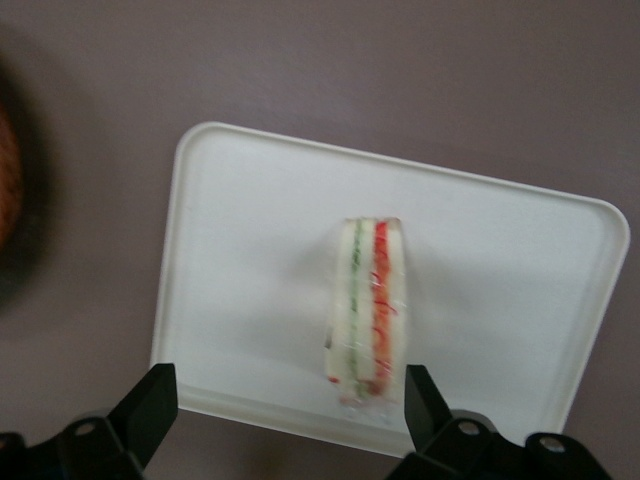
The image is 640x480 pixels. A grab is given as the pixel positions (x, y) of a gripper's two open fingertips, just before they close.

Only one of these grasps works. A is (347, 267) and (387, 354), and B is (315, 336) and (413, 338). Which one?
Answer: B

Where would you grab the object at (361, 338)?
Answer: [[318, 305], [417, 317]]

